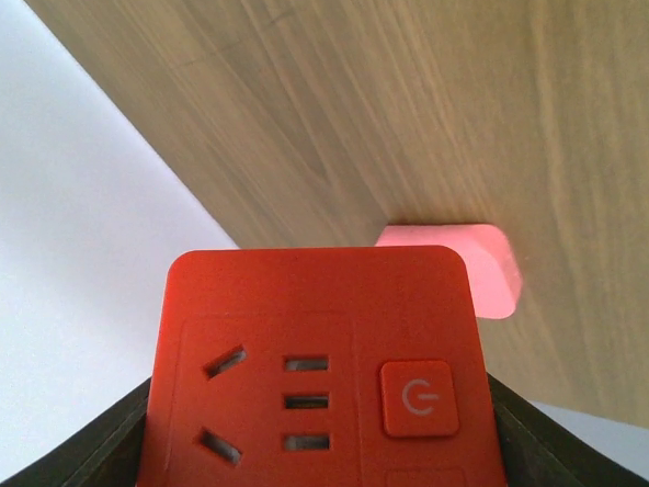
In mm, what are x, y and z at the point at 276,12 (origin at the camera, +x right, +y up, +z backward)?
(-18, 87, -160)

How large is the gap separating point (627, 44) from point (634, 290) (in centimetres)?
10.9

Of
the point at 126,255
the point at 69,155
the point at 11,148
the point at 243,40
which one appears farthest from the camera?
the point at 126,255

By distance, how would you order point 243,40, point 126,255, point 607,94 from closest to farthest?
point 607,94, point 243,40, point 126,255

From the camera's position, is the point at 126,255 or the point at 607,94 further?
the point at 126,255

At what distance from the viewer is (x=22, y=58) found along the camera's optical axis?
242mm

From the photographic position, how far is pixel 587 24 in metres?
0.117

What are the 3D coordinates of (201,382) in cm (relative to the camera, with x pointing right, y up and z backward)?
(-2.1, -2.4, -7.3)

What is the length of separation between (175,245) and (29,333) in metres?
0.109

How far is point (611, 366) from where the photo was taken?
0.230 metres

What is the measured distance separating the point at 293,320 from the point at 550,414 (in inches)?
11.85

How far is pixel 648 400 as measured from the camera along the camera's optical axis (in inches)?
9.33

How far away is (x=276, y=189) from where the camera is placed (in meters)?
0.252

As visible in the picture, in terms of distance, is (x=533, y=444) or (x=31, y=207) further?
(x=31, y=207)

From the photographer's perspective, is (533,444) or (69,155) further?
(69,155)

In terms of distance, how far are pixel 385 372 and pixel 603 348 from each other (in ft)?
0.661

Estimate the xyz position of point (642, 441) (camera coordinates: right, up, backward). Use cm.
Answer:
(20.4, -12.7, -27.6)

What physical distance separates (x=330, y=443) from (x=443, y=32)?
0.127 meters

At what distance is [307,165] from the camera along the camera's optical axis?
221mm

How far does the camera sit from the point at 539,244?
0.187 m

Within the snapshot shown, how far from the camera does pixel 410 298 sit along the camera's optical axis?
78 millimetres

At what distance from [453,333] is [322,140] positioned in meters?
0.143

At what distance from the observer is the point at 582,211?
16.4 centimetres
